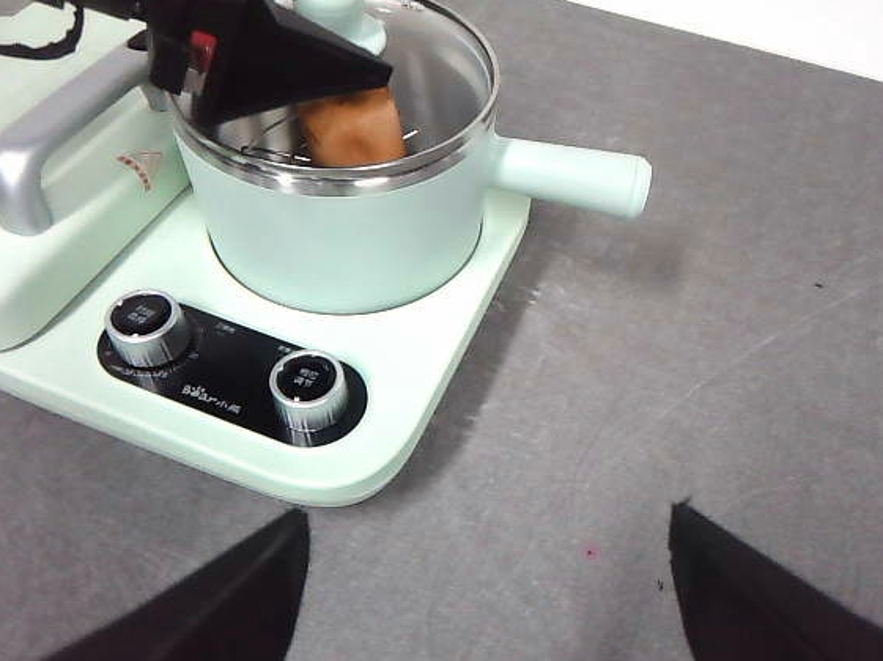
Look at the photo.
hand lateral shift for the orange-brown potatoes at (354,125) (cm; use signs: + is right): -6.4
the small steamer at (342,222) alignment move from the tool axis (cm; positive means right and down): -6.5, -1.5
the orange-brown potatoes at (354,125) above/below tool axis (wrist cam) (cm; use signs: + is down): -5.4
the orange-brown potatoes at (354,125) z distance from camera (cm): 33.9
the small steamer at (342,222) offset from fingertips along pointing direction (cm): 21.0
